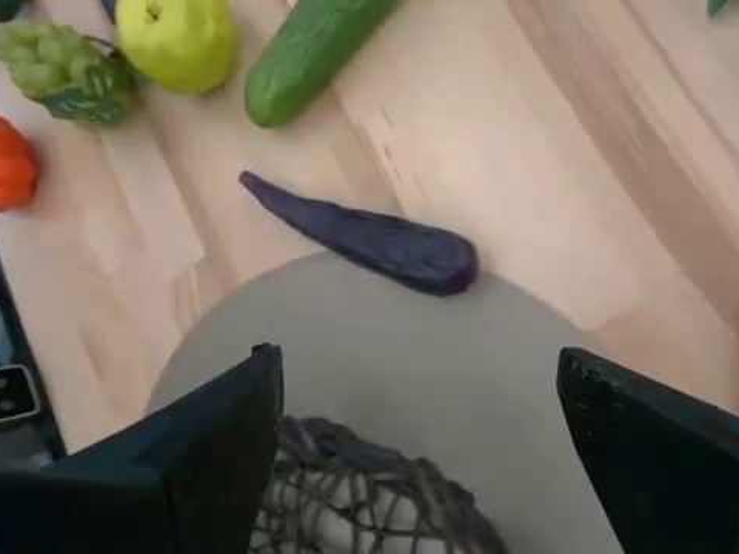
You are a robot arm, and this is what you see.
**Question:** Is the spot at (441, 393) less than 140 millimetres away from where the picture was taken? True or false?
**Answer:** False.

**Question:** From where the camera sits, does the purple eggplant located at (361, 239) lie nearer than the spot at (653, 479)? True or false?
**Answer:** False.

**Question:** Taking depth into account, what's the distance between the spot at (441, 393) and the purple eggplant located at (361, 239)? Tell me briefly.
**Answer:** About 102 millimetres.

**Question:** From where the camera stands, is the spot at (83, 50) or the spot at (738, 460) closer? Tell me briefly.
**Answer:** Going with the spot at (738, 460).

